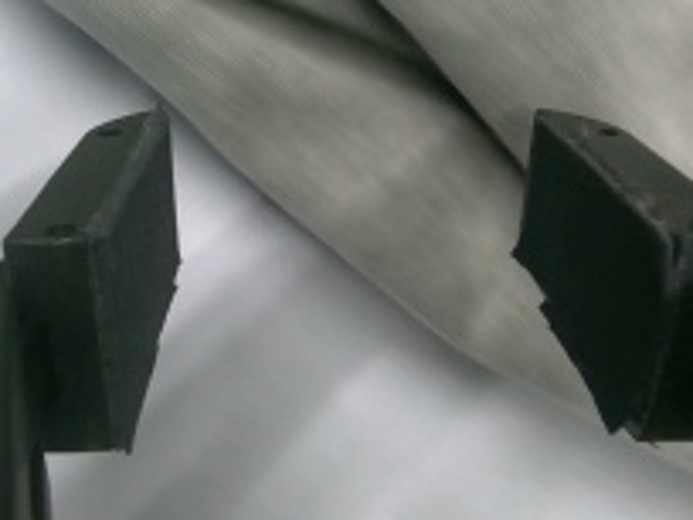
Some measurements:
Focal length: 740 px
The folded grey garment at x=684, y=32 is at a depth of 5.5 inches.
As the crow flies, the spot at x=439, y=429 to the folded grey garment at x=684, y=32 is 3.5 inches.
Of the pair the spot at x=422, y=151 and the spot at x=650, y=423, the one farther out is the spot at x=422, y=151.
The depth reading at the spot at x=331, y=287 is 4.9 inches.
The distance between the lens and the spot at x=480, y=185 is 4.8 inches.
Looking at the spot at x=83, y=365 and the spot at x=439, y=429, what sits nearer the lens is the spot at x=83, y=365.
